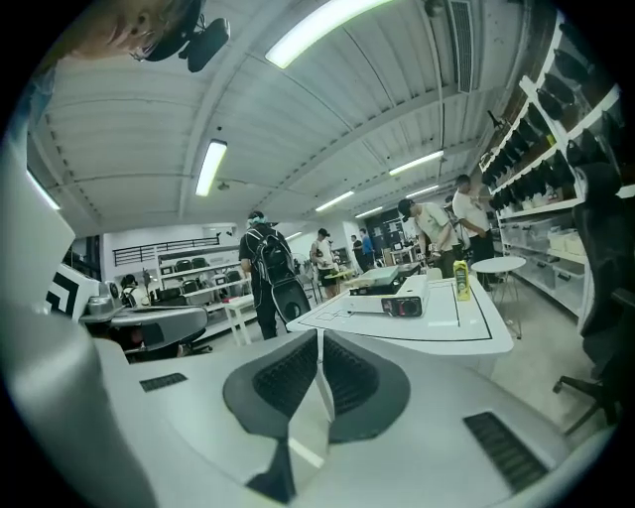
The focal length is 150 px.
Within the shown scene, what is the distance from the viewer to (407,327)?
430mm

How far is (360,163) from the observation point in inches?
124.82

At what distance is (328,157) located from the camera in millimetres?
2456

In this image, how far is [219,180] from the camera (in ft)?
8.028

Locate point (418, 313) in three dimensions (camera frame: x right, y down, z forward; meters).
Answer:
(0.350, 0.211, 0.457)

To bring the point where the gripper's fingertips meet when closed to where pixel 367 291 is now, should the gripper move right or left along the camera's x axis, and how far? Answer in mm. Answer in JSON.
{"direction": "right", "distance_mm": 232}

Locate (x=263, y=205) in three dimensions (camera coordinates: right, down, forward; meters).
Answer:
(-1.555, -1.324, 3.893)

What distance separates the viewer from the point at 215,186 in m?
2.569

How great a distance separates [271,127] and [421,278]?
8.211ft

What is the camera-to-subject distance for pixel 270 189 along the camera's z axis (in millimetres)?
3354

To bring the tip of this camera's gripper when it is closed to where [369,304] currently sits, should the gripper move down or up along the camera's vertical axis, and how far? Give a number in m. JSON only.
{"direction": "down", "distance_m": 0.160}

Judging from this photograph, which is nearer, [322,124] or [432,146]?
[322,124]

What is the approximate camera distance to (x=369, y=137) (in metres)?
2.320

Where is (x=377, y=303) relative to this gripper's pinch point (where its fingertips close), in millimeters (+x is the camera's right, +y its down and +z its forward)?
(241, 148, 464)

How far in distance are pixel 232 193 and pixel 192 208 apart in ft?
3.776

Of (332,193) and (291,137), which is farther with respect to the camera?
(332,193)

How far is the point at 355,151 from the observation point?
2.702 meters

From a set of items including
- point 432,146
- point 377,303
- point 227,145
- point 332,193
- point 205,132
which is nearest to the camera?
point 377,303

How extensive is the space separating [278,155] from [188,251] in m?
2.599

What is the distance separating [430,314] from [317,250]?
2.744 metres

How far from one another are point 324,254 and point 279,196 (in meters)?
1.876

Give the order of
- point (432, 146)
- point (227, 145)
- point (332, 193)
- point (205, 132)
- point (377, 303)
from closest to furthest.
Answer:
point (377, 303) → point (205, 132) → point (227, 145) → point (432, 146) → point (332, 193)

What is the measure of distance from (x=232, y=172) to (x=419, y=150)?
4.163m

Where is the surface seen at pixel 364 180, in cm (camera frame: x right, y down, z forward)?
(133.3, -219.1, 409.4)

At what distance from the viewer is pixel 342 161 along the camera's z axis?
2.983 metres

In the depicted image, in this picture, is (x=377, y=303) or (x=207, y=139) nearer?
(x=377, y=303)

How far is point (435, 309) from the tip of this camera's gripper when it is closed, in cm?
60.4
